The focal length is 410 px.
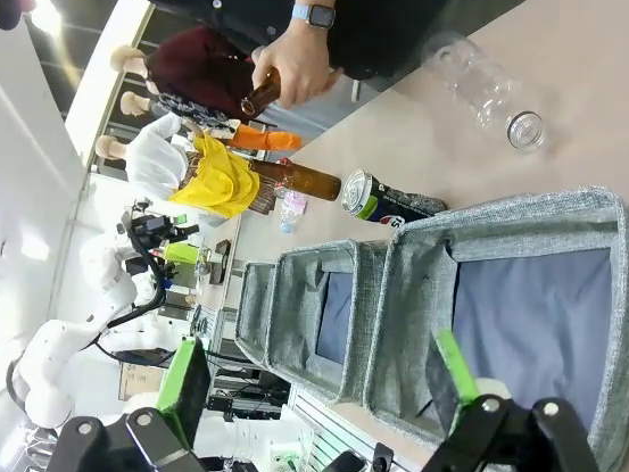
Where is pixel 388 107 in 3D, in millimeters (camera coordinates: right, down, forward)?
(137, -236, 726)

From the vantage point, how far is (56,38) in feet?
12.45

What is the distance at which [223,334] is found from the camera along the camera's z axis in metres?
2.28

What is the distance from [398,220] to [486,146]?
0.473ft

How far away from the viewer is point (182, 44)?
74.54 inches

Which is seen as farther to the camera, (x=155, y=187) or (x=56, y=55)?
(x=56, y=55)

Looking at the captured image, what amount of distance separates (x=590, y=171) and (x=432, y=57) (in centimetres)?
37.1

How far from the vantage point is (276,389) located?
238.6 cm

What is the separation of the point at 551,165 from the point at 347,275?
412 millimetres

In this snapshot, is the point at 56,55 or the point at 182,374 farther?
the point at 56,55

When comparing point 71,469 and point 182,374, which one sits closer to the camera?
point 71,469

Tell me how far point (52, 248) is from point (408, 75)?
5029 millimetres

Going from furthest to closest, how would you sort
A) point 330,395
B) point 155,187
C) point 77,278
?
point 77,278, point 155,187, point 330,395

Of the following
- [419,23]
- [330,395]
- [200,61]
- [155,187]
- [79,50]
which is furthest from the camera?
[79,50]

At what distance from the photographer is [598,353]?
27.0 centimetres

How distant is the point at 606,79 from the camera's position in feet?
1.02

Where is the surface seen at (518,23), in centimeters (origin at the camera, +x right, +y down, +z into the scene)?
(26.3, -27.3, 43.7)

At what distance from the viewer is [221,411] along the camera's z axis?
7.436 ft

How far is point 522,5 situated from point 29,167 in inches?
156.97

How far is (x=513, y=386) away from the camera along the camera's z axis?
0.34 metres

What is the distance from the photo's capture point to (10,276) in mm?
3101

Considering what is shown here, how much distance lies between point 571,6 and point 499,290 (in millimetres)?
335

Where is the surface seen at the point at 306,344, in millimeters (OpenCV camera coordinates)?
(-15, 203, 758)
